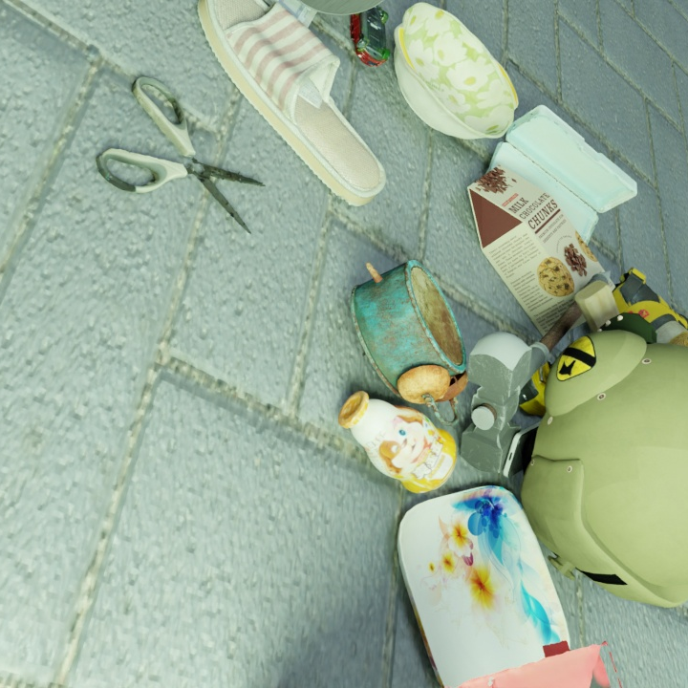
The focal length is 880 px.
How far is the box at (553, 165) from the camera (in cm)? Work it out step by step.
Edges: (514, 121), (622, 203)
Physical size ≈ 17.8 cm
Apparent size = √((622 − 514)² + (203 − 121)²) = 136 px
Distance = focal length × physical size / apparent size = 880 × 17.8 / 136 = 115.2 cm
